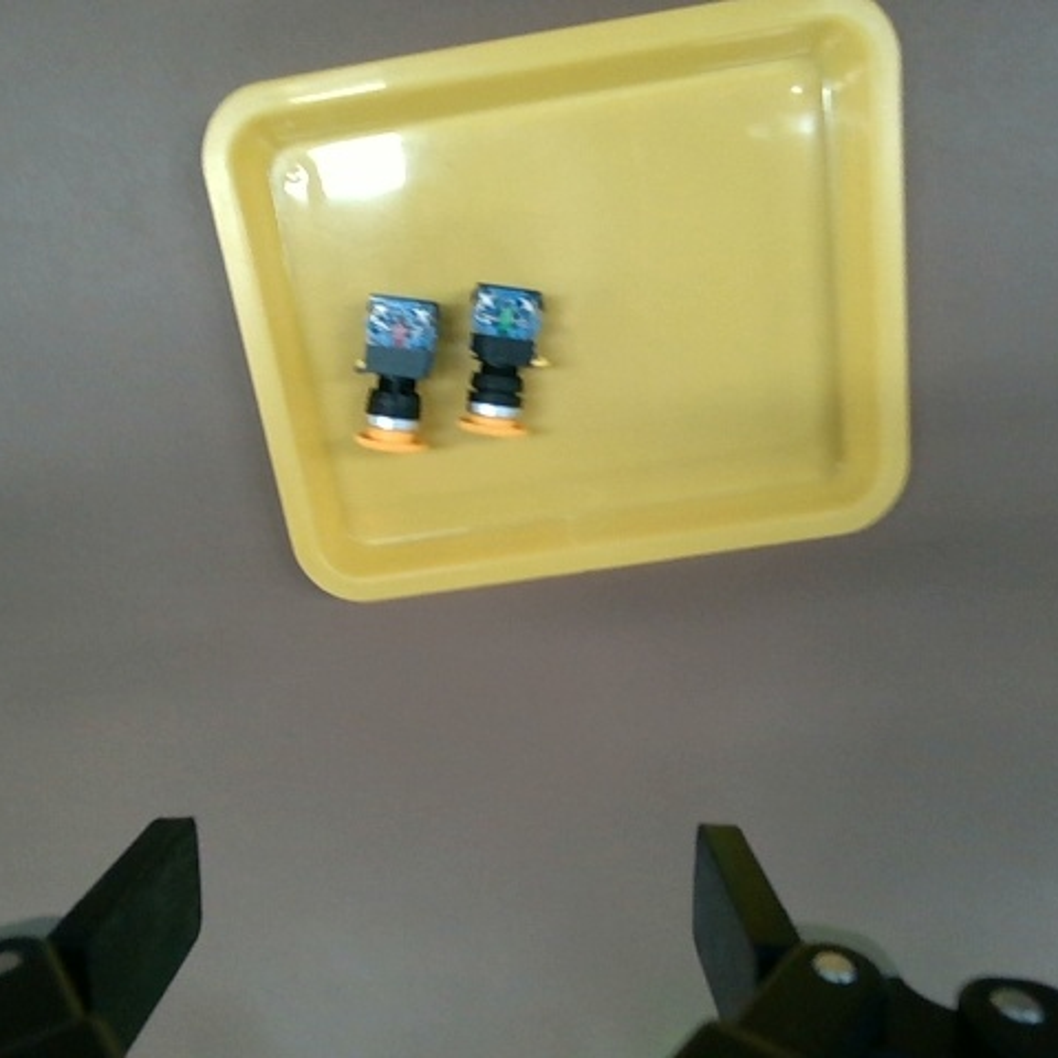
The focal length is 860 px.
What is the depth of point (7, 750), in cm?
53.6
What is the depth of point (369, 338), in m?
0.432
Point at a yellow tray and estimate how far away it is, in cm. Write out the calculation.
Pixel: (686, 175)
Edges: (247, 348), (903, 249)
Size in pixels = sqrt((903 - 247)**2 + (348 - 249)**2) = 663 px
True size ~ 33.3 cm
Distance from the camera = focal length * true size / size in pixels = 860 * 33.3 / 663 = 43.2 cm
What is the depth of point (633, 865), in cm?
55.4
